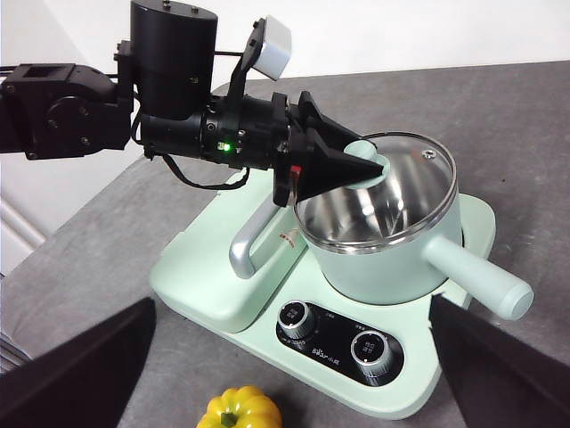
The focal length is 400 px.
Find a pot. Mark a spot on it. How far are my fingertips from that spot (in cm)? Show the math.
Where the fingertips would meet: pixel (295, 309), depth ≈ 12.3 cm
Pot: pixel (388, 249), depth ≈ 33.4 cm
Ahead = object depth - fingertip depth = 33.4 - 12.3 = 21.1 cm
Right of the fingertips ≈ 7.9 cm
Down from the fingertips ≈ 0.1 cm
Straight-line distance = sqrt(ahead^2 + right^2 + down^2) = sqrt(21.1^2 + 7.9^2 + 0.1^2) = 22.5 cm
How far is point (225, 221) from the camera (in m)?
0.516
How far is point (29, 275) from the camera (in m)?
0.763
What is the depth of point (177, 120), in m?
0.315
